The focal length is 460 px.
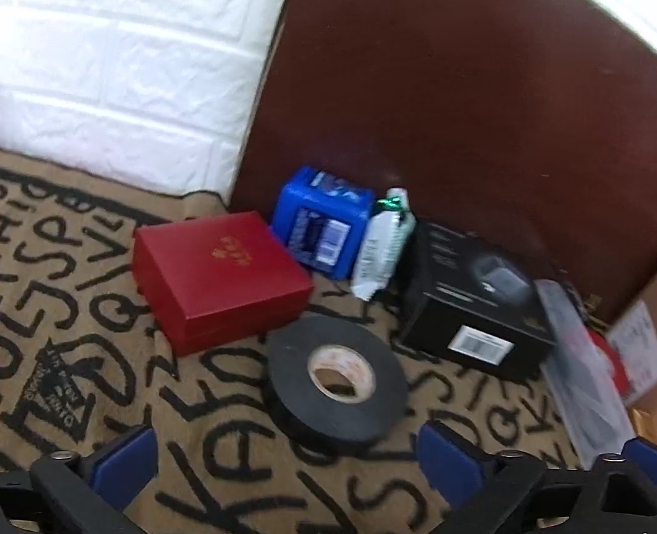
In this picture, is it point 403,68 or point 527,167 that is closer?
point 403,68

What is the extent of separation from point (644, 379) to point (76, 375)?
40.5 cm

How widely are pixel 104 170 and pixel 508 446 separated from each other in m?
0.375

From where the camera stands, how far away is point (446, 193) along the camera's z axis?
336 mm

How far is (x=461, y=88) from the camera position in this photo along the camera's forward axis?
288 mm

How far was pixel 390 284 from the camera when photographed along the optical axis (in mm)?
336

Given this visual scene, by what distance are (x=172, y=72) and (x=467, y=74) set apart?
20.6cm

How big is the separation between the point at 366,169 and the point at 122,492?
0.275 meters

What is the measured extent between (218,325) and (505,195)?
23.0cm

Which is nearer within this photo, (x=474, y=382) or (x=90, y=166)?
(x=474, y=382)

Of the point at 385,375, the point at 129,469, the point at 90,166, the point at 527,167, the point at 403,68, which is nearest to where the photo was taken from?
the point at 129,469

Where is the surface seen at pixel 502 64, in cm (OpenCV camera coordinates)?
(11.6, -13.6, 27.3)

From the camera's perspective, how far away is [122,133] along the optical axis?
0.337 meters

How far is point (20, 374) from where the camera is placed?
185 mm

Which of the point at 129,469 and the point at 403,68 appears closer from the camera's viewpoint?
the point at 129,469

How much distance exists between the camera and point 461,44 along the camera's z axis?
27.0 centimetres

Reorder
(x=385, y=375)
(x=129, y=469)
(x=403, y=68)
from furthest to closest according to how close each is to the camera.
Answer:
1. (x=403, y=68)
2. (x=385, y=375)
3. (x=129, y=469)

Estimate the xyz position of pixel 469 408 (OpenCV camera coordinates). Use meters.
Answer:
(0.089, 0.086, 0.271)

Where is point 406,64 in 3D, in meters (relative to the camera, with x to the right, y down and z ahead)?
(0.053, -0.134, 0.284)

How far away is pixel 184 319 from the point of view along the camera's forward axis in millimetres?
213

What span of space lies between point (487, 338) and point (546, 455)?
9.0cm

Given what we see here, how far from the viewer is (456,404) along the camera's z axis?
0.269 m

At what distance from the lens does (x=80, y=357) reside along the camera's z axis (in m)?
0.203
